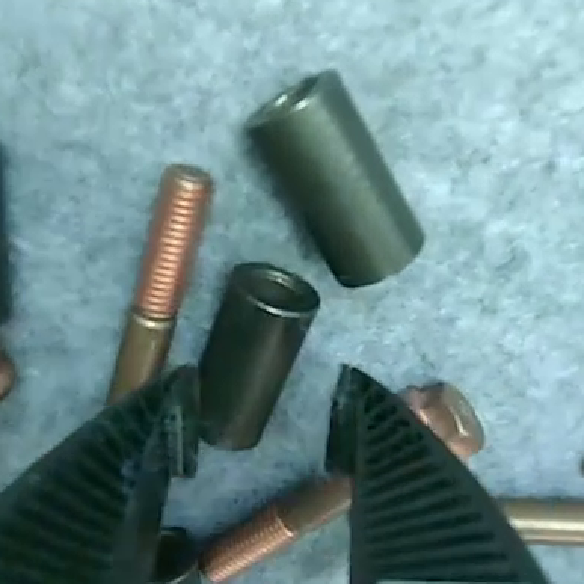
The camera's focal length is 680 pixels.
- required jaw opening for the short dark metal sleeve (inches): 0.7
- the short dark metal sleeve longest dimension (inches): 1.5
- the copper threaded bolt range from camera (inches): 5.0
